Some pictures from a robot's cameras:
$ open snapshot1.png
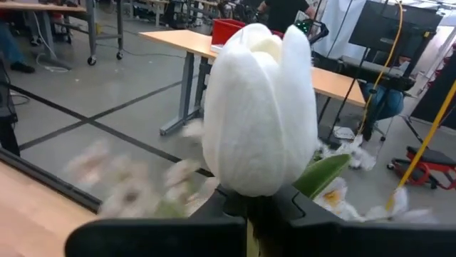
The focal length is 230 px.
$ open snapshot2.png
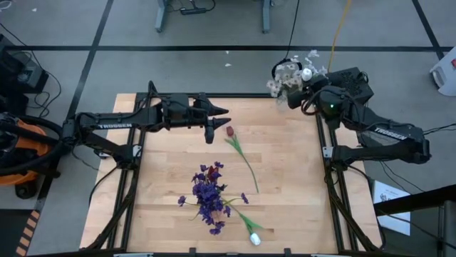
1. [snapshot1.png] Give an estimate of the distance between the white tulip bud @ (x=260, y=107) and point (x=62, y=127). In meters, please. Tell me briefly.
Roughly 2.33 meters.
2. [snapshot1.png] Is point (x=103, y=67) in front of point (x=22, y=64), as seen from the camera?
No.
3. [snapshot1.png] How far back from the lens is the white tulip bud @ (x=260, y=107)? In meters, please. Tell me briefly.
Looks like 0.07 meters.
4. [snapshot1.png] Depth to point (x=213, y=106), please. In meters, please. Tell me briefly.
Looks like 0.08 meters.
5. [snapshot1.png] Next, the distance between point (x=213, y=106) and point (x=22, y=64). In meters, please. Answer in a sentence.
My estimate is 3.49 meters.
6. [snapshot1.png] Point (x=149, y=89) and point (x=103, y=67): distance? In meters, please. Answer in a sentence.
I'd say 0.87 meters.
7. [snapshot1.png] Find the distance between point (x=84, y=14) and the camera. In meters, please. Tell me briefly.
Estimated at 2.88 meters.
